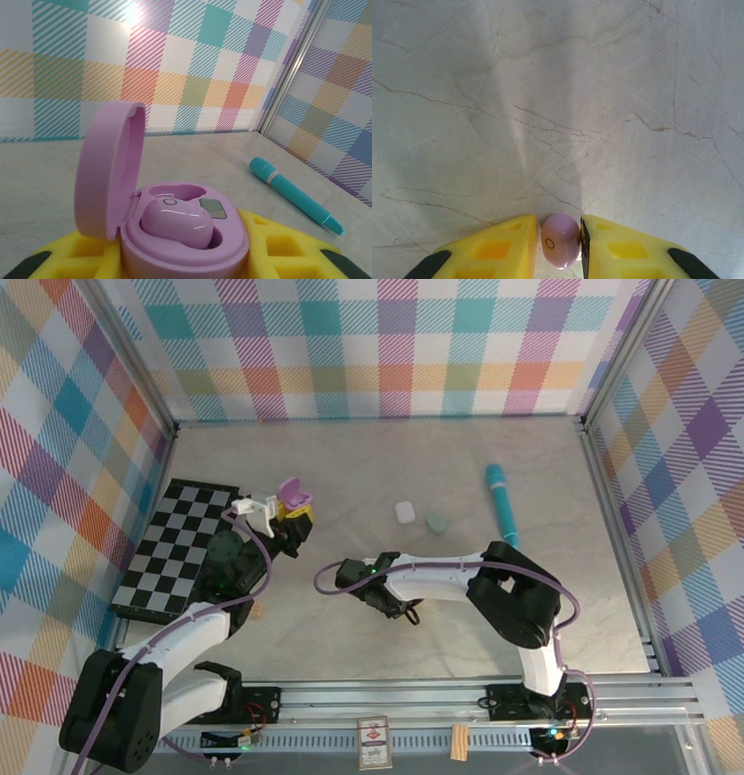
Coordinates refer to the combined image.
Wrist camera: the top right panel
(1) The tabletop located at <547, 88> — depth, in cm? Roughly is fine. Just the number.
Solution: 8
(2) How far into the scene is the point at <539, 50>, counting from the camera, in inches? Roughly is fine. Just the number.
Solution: 3
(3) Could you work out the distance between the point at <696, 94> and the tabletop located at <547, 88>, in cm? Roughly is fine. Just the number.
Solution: 9
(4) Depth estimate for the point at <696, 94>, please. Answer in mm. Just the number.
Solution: 121
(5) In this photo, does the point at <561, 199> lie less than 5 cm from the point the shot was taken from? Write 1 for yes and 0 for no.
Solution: 0
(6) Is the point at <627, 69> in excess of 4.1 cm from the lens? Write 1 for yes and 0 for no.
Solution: 1
